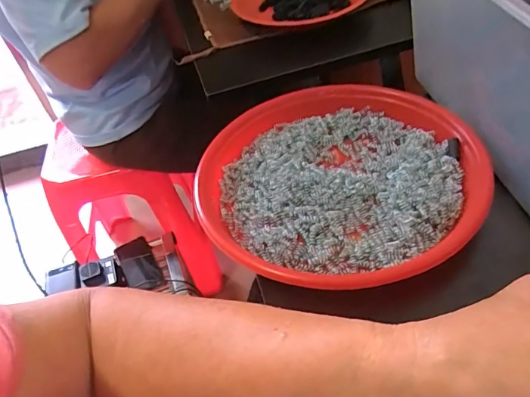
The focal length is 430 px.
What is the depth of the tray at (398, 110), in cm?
37.1
